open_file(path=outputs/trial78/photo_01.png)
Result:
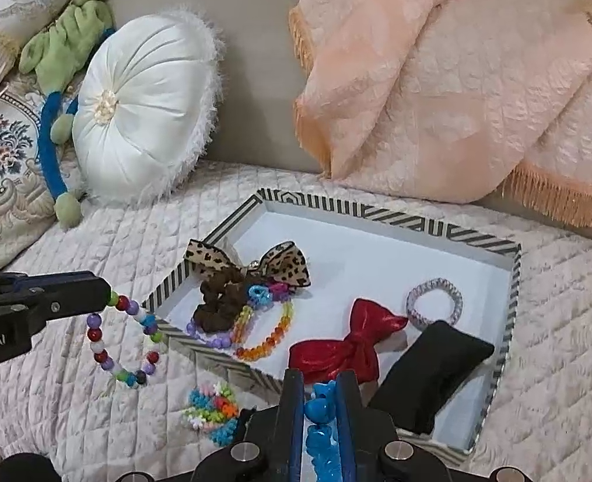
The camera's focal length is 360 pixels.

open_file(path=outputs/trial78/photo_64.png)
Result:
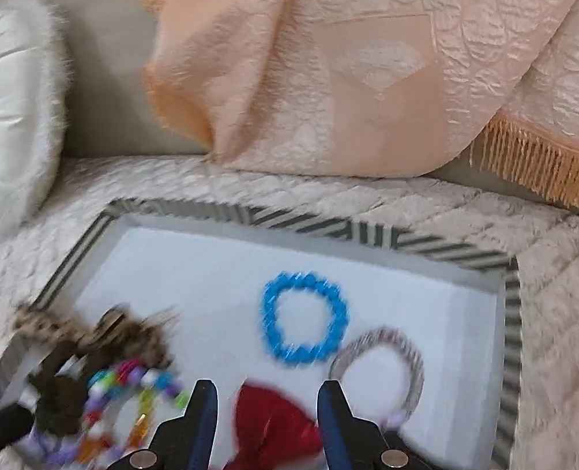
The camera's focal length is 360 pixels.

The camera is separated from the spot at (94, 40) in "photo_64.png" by 37 centimeters.
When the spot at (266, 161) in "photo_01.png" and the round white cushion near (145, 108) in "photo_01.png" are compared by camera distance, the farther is the spot at (266, 161) in "photo_01.png".
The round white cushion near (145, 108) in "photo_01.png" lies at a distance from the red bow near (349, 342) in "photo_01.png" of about 49 centimeters.
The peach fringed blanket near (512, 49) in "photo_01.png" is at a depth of 32 centimeters.
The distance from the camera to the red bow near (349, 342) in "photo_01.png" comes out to 29 centimeters.
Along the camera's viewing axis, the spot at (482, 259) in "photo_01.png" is 35 centimeters out.
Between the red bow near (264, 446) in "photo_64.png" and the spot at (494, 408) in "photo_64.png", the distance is 12 centimeters.
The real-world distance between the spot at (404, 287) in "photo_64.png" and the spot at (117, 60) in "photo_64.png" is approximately 42 centimeters.
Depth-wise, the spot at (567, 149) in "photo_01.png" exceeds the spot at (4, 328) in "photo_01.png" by 21 centimeters.
